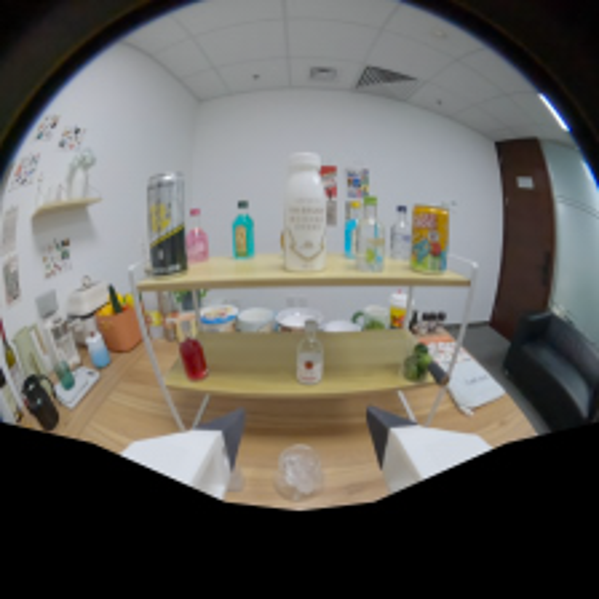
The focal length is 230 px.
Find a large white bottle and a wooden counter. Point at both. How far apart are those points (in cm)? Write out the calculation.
Large white bottle: at (306, 212), depth ≈ 25.6 cm
Wooden counter: at (140, 402), depth ≈ 45.3 cm
Gap in the image plane ≈ 55.2 cm
Depth gap = 45.3 - 25.6 = 19.7 cm
Straight-line distance = √(gap in the image plane² + depth gap²) = √(55.2² + 19.7²) = 58.6 cm
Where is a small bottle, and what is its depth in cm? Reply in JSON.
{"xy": [311, 354], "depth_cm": 31.9}
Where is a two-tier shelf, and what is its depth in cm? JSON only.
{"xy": [306, 279], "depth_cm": 26.5}
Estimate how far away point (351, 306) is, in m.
2.265
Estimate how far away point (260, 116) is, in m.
1.633
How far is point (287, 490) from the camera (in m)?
0.270
